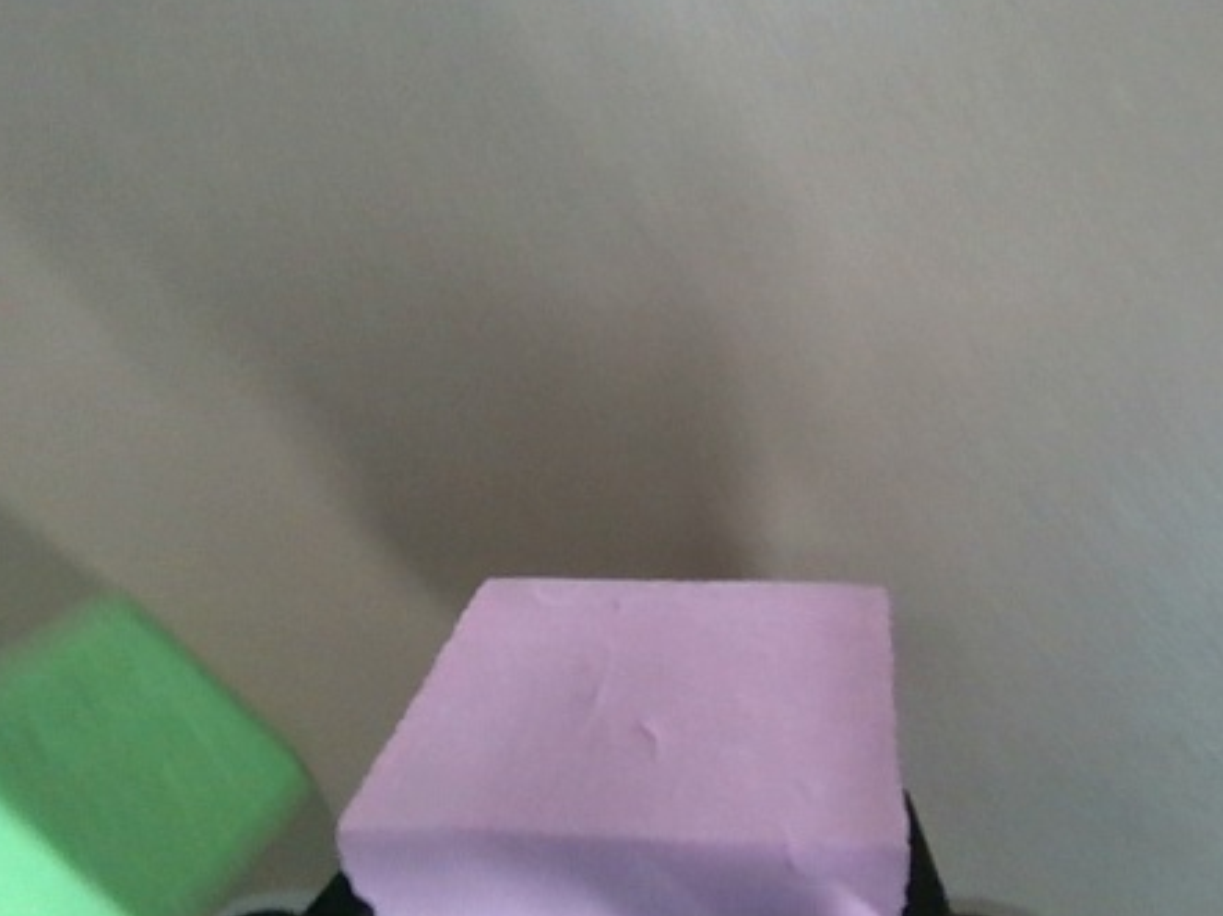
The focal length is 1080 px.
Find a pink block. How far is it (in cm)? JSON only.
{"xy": [626, 826], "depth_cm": 11.6}
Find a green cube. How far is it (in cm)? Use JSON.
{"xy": [87, 787], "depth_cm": 20.7}
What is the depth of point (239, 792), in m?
0.235
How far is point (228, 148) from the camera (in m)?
0.215
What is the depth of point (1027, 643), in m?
0.228
